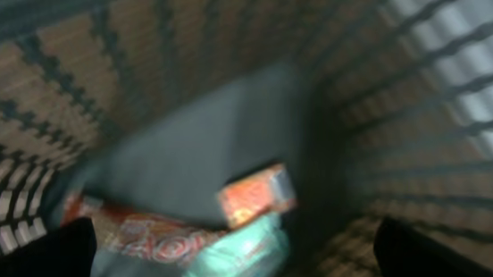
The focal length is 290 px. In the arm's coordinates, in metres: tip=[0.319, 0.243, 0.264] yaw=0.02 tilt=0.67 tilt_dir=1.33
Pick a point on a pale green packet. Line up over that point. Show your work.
Pale green packet: at (238, 264)
Where the gripper would land: (188, 199)
Error right in the image: about 0.055 m
Error up in the image: about -0.067 m
Image right, in the arm's axes = (cos(yaw), sin(yaw)) = (cos(0.02), sin(0.02)) = (1.000, 0.020)
Image up, in the arm's axes = (-sin(yaw), cos(yaw)) = (-0.020, 1.000)
Move = error right * image right + error up * image up = 0.055 * (1.000, 0.020) + (-0.067) * (-0.020, 1.000) = (0.056, -0.066) m
Target = tip + move = (0.319, 0.243) + (0.056, -0.066) = (0.375, 0.177) m
Distance to move = sqrt(0.056^2 + (-0.066)^2) = 0.087 m
Lined up already (within 0.02 m)? 0.087 >= 0.02, so no
